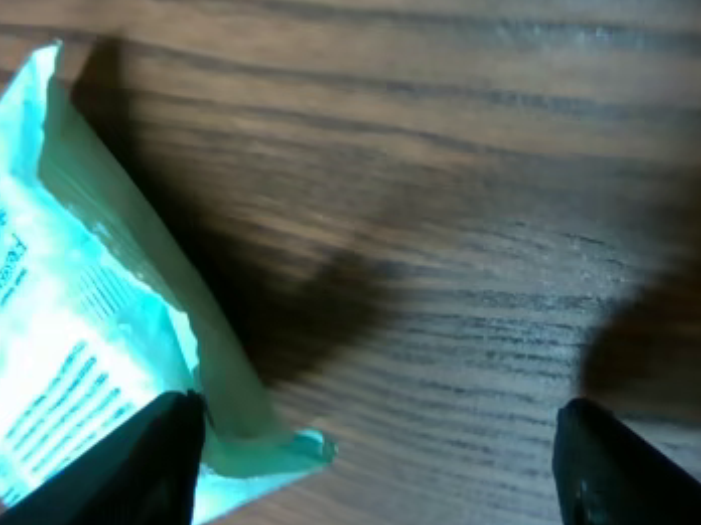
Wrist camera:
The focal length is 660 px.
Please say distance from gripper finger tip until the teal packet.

55 millimetres

